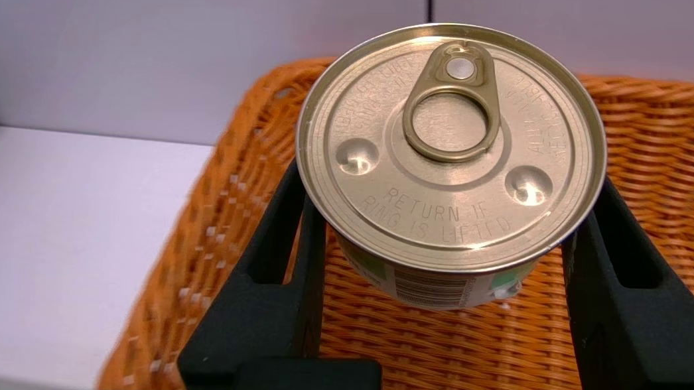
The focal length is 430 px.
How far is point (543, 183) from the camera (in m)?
0.09
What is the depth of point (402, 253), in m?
0.09
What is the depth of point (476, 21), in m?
0.20
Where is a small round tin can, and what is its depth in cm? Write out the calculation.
Location: (450, 136)
Opposite edges: (342, 56), (548, 251)
Size in pixels = √((548 − 342)² + (251 − 56)²) = 284 px
Physical size ≈ 6.7 cm
Distance = focal length × physical size ÷ size in pixels = 430 × 6.7 ÷ 284 = 10.1 cm
